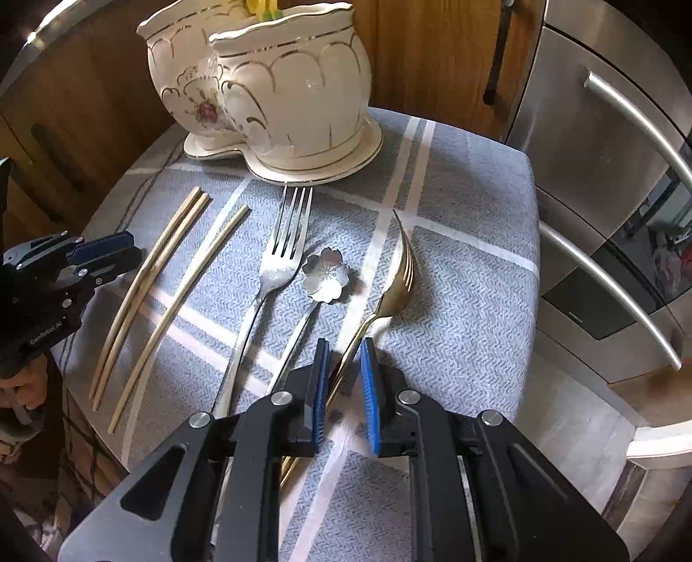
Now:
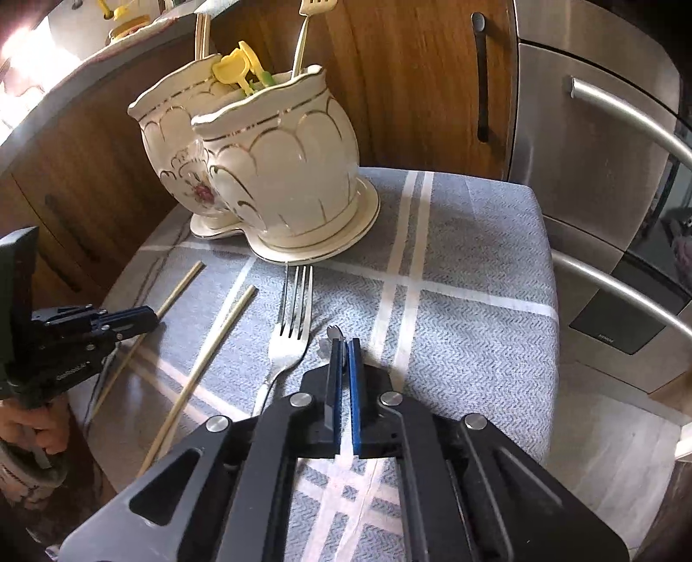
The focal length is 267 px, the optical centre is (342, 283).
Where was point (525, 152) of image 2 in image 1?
[527, 123]
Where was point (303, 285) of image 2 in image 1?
[301, 207]
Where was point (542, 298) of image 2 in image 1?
[527, 253]
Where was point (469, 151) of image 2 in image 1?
[472, 110]
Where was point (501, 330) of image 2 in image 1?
[487, 273]
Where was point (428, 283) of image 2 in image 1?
[421, 220]
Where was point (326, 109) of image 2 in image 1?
[350, 42]
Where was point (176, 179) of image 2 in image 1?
[179, 96]
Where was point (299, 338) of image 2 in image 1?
[292, 258]
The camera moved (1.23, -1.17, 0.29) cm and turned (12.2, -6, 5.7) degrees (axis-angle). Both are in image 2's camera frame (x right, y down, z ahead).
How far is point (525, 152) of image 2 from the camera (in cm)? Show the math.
Same point in image 1: (527, 123)
Lens distortion: too large to triangulate
Depth ~ 22.2 cm
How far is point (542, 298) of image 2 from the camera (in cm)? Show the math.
Same point in image 1: (527, 253)
Lens distortion: too large to triangulate
Depth ~ 13.0 cm
